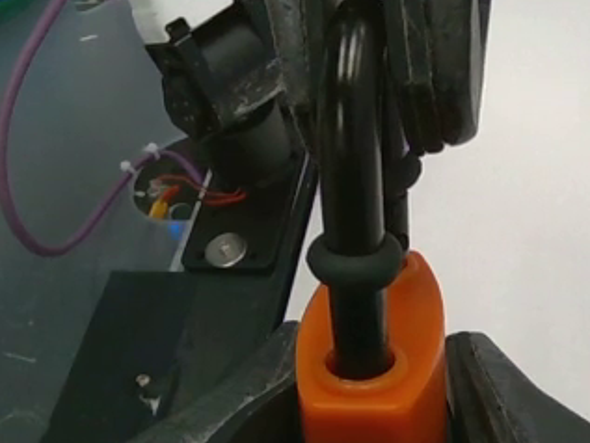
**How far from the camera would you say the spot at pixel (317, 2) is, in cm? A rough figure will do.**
The spot at pixel (317, 2) has a depth from the camera of 8 centimeters.

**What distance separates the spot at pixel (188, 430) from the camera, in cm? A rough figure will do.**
In camera coordinates, the spot at pixel (188, 430) has a depth of 9 centimeters.

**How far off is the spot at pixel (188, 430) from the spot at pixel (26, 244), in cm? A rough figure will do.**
Measured point to point, the spot at pixel (26, 244) and the spot at pixel (188, 430) are 51 centimeters apart.

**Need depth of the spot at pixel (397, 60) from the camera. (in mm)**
From the viewpoint of this photo, the spot at pixel (397, 60) is 80 millimeters away.

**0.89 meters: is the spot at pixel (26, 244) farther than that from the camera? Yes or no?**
No.

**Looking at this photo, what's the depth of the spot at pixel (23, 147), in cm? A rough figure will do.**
In this image, the depth of the spot at pixel (23, 147) is roughly 67 centimeters.

